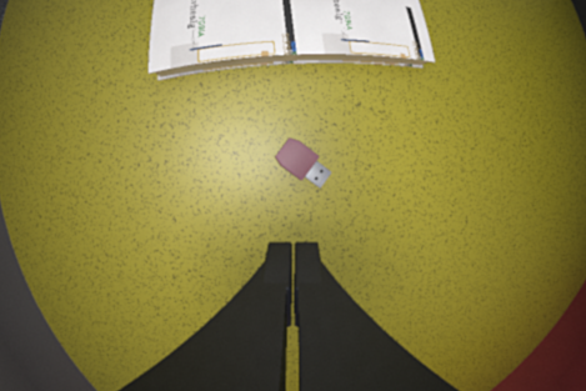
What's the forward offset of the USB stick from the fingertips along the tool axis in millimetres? 51 millimeters
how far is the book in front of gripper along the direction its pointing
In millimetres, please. 56 millimeters
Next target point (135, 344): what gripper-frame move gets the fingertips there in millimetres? left 134 millimeters; down 113 millimeters; forward 11 millimeters
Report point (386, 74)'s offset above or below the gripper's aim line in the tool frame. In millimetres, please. up 90 millimeters
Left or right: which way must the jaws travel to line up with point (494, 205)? right
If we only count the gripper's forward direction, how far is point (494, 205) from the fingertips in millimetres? 79 millimeters
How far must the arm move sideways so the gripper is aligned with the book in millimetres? left 9 millimeters
